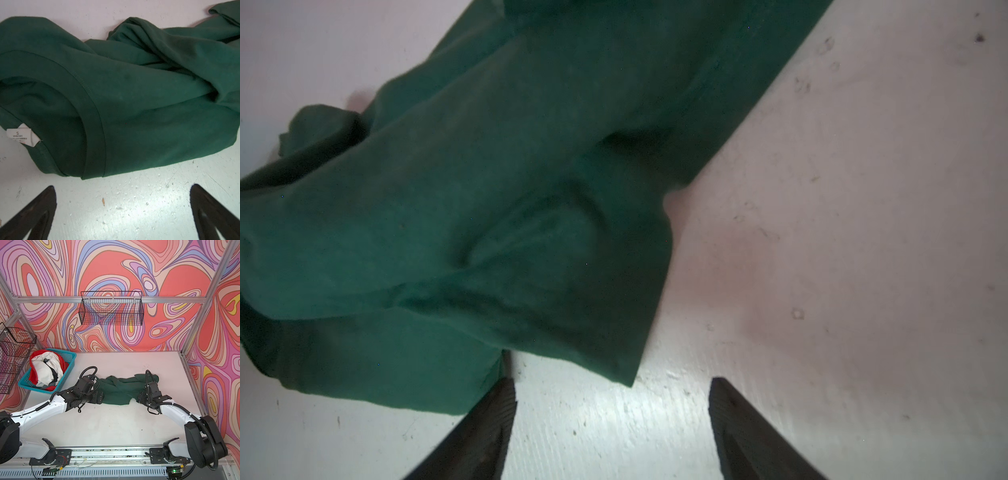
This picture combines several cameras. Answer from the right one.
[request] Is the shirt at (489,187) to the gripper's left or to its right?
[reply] left
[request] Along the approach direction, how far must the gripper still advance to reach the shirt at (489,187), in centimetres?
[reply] 3.8 cm
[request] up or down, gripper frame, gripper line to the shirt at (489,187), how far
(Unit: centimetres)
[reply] up 5.8 cm
